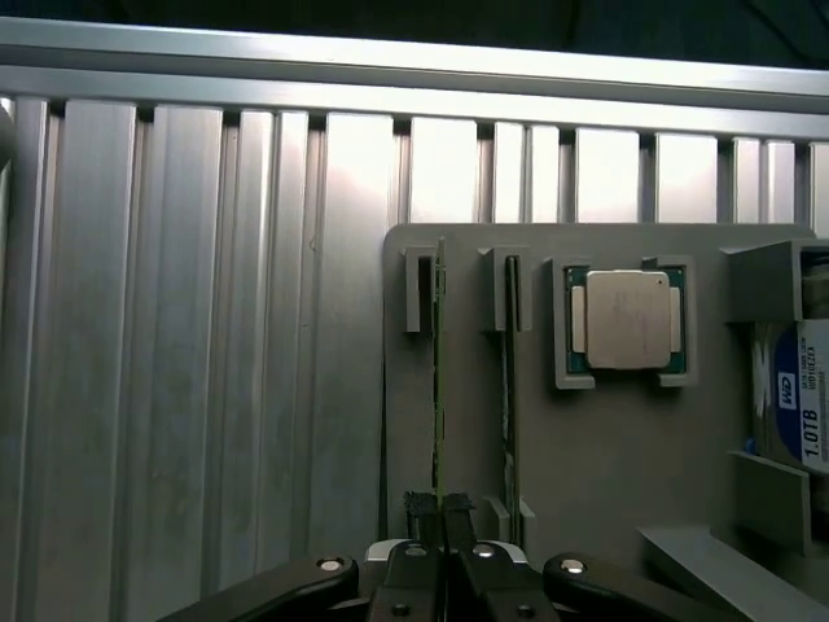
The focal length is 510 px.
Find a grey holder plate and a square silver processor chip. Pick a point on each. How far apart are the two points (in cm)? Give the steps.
Grey holder plate: at (626, 454), depth ≈ 23.1 cm
Square silver processor chip: at (626, 301), depth ≈ 21.9 cm
Gap in the image plane ≈ 6.9 cm
Depth gap = 23.1 − 21.9 = 1.2 cm
Distance = √(gap in the image plane² + depth gap²) = √(6.9² + 1.2²) = 7.0 cm
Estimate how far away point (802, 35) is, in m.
1.20
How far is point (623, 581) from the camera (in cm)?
9.6
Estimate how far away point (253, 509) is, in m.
0.23
